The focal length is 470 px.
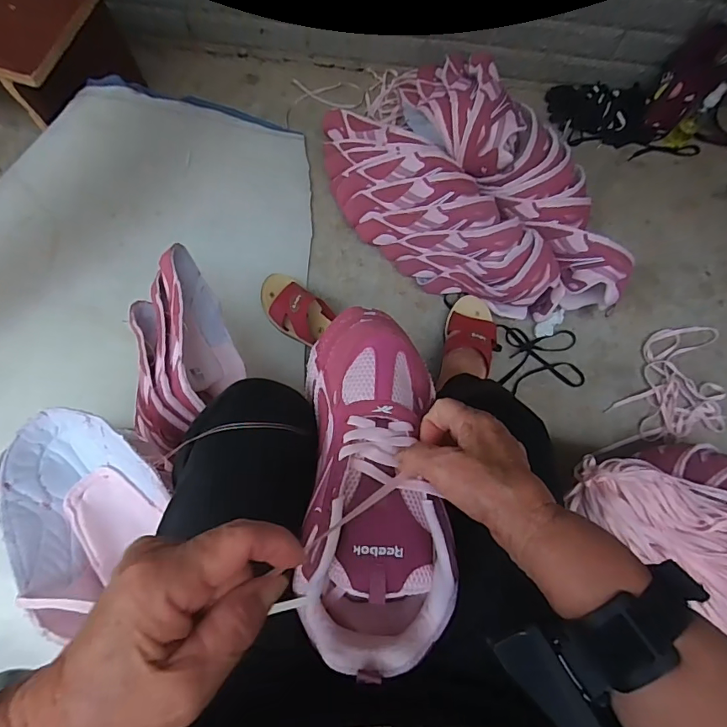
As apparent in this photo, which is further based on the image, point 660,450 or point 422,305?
point 422,305

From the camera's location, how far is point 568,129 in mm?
954

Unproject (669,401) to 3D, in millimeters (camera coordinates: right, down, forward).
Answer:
(536, 67, 819)

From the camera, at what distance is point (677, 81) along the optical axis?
0.856m

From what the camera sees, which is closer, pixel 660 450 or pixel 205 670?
pixel 205 670

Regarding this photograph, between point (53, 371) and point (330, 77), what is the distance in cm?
80.4

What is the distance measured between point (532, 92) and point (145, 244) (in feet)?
2.729

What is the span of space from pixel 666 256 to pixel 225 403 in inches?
35.43

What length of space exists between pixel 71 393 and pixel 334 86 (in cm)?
79.9

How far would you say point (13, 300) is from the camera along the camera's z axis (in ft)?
2.409

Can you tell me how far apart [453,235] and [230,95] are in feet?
1.854

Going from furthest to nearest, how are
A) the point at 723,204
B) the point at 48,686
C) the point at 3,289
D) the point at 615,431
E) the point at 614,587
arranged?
the point at 723,204 > the point at 615,431 > the point at 3,289 > the point at 614,587 > the point at 48,686

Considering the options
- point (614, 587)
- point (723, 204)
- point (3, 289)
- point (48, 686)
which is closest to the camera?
point (48, 686)

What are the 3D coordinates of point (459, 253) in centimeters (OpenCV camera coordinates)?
(16.0, -18.4, 78.2)

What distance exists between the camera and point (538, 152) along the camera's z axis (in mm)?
778

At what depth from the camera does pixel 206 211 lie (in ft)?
2.907

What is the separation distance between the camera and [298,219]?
2.950 ft

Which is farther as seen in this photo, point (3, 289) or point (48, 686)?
point (3, 289)

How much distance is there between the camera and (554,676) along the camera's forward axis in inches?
9.73

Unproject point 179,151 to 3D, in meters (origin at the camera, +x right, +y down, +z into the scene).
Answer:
(-0.328, -0.379, 0.835)

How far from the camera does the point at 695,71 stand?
0.839 meters

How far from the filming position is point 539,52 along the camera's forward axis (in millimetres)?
911

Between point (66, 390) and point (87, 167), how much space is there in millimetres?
377
